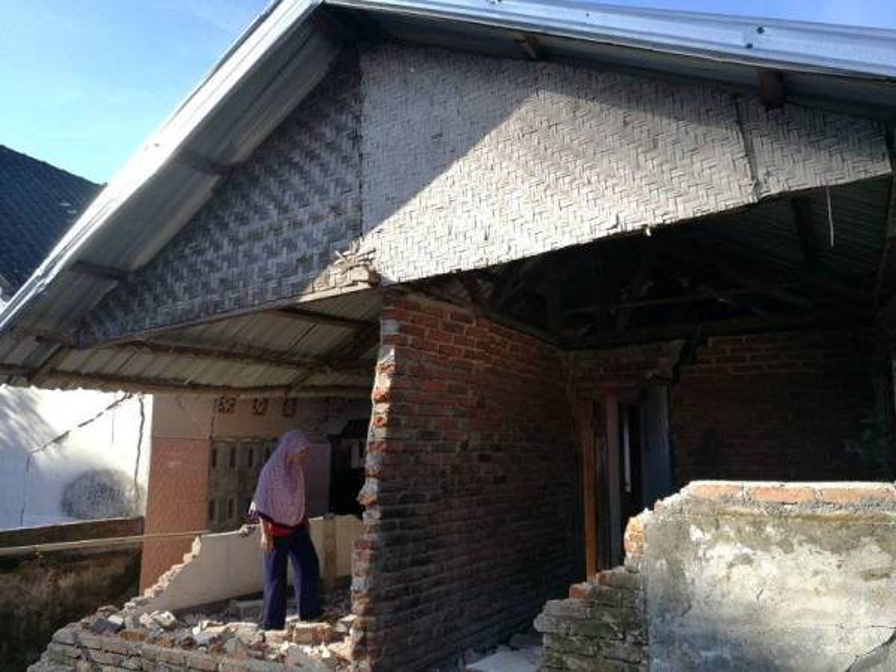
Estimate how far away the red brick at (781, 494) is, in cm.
265.9
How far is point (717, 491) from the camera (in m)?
2.76
